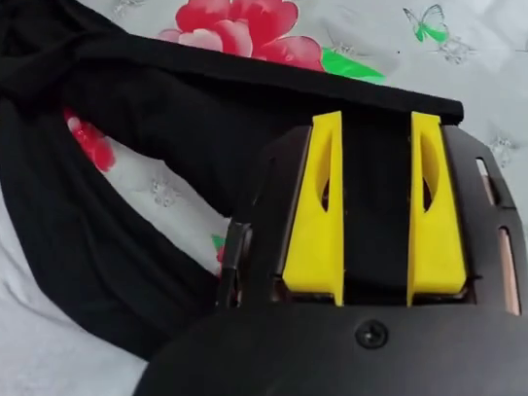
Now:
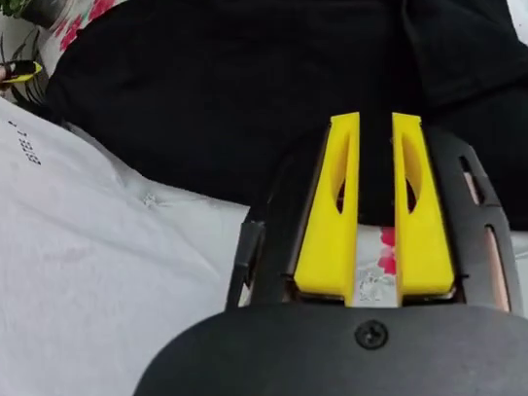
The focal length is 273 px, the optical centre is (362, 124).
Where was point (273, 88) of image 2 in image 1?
[130, 96]
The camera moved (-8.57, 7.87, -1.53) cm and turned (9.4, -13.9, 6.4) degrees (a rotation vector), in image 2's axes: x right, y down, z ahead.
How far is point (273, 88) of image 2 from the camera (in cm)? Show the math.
In image 1: (130, 96)
Lens distortion: too large to triangulate
Estimated depth ≈ 30.1 cm
